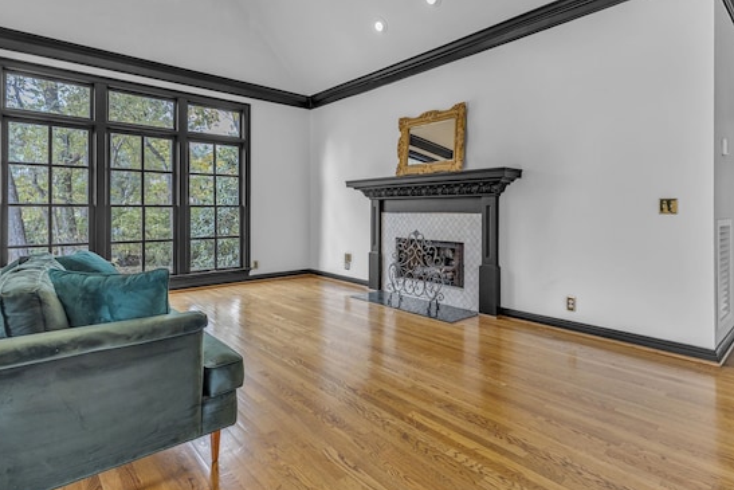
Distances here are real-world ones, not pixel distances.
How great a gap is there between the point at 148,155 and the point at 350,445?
4.84 meters

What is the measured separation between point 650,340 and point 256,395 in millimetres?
2946

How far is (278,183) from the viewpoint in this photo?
21.7 ft

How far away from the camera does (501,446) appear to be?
1944 millimetres

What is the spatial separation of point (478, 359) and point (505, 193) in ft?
6.13

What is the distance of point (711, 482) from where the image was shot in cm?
169

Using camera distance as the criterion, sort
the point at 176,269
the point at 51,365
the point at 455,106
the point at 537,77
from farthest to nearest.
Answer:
the point at 176,269, the point at 455,106, the point at 537,77, the point at 51,365

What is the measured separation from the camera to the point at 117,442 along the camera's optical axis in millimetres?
1530

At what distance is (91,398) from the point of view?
1453mm

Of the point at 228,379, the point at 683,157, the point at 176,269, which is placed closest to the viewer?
the point at 228,379

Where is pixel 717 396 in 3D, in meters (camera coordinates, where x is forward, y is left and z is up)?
(2.48, -2.02, -0.87)

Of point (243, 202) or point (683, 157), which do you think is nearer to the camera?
point (683, 157)

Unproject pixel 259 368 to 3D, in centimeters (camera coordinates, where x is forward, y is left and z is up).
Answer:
(290, 72, -83)

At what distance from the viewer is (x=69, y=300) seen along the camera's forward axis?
5.22ft

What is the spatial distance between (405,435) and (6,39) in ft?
17.6

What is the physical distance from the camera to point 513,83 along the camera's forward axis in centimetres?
417

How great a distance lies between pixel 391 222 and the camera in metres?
5.46

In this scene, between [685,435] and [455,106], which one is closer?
[685,435]

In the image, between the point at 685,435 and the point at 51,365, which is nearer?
the point at 51,365

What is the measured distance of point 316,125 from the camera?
22.6 ft

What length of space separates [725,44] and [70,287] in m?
4.58

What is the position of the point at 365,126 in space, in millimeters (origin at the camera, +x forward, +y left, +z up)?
(5964, 19, 1662)

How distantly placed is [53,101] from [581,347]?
5.86 m
